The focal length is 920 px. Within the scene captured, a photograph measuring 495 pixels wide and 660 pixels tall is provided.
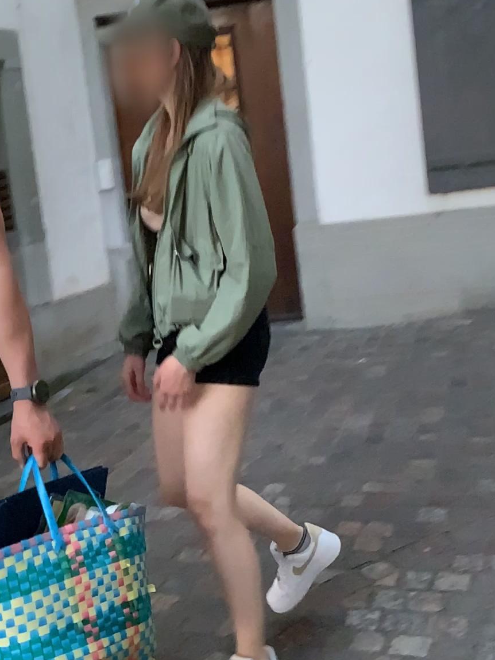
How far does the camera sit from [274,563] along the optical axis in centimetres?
259

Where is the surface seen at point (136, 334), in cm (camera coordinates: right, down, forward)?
(-28, 1, 229)

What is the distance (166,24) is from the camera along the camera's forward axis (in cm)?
198

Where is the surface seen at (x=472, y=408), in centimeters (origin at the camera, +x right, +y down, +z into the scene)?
(96, 33, 406)

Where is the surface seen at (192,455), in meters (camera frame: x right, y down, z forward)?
(-0.13, 0.28, 2.11)

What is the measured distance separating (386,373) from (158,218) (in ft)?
8.87

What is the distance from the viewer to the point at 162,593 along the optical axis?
2.37 m

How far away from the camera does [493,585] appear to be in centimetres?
264

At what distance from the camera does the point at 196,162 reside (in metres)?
1.97

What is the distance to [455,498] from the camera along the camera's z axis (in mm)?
3200

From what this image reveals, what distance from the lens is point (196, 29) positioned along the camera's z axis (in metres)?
1.98

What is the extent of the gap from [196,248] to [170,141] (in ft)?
0.85

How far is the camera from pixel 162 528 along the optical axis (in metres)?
2.13

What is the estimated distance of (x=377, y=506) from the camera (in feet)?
10.6
